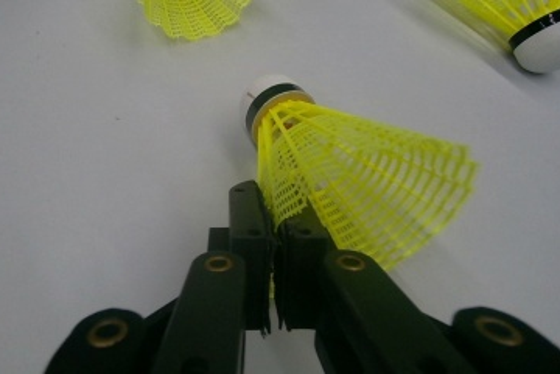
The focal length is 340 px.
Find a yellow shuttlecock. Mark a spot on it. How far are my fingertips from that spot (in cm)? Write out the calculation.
Where the fingertips would meet: at (261, 206), depth: about 11.2 cm
Yellow shuttlecock: at (192, 19), depth: about 17.7 cm
Ahead = object depth - fingertip depth = 17.7 - 11.2 = 6.5 cm
Right of the fingertips: about -3.1 cm
Down from the fingertips: about -9.4 cm
Straight-line distance = sqrt(ahead^2 + right^2 + down^2) = sqrt(6.5^2 + (-3.1)^2 + (-9.4)^2) = 11.8 cm
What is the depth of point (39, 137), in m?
0.138
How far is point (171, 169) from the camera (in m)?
0.135
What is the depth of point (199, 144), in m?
0.142
